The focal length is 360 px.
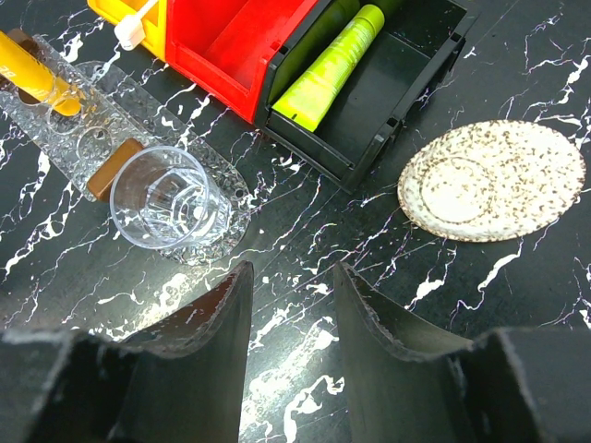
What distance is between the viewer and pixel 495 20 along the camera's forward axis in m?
0.37

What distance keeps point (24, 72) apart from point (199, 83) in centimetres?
14.9

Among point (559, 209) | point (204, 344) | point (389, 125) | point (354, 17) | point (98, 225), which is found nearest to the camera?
point (204, 344)

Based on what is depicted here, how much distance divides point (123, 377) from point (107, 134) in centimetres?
33.4

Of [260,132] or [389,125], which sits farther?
[260,132]

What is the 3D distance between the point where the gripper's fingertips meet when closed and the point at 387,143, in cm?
19.7

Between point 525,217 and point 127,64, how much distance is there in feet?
1.49

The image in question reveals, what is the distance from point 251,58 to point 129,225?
226 mm

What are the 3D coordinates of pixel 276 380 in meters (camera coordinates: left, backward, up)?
(0.022, -0.344, -0.148)

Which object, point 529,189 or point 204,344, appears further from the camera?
point 529,189

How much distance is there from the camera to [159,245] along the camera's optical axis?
0.28 metres

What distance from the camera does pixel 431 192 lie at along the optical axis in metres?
0.35

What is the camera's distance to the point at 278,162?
14.83 inches

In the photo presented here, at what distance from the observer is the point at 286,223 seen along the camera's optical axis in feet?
1.20

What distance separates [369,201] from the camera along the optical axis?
0.36m

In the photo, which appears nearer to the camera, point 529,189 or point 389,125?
point 389,125

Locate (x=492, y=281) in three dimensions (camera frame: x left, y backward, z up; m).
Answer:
(-0.180, -0.335, -0.053)

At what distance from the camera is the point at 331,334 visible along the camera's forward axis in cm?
34.4

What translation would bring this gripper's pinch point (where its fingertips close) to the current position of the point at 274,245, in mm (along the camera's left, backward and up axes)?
(23, -215, 0)

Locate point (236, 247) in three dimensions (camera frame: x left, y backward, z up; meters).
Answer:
(0.063, -0.368, -0.023)

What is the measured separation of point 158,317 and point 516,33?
0.47 metres

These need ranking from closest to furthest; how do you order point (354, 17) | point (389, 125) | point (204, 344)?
point (204, 344), point (389, 125), point (354, 17)

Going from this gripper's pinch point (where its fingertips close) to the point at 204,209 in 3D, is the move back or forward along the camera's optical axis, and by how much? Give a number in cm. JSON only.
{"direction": "forward", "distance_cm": 13.3}

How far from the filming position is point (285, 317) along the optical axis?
35.2 centimetres

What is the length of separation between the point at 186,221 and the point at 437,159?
0.847 ft

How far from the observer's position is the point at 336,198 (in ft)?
1.19

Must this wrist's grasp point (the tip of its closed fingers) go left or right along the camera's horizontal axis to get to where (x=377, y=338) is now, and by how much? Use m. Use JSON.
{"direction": "right", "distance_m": 0.018}
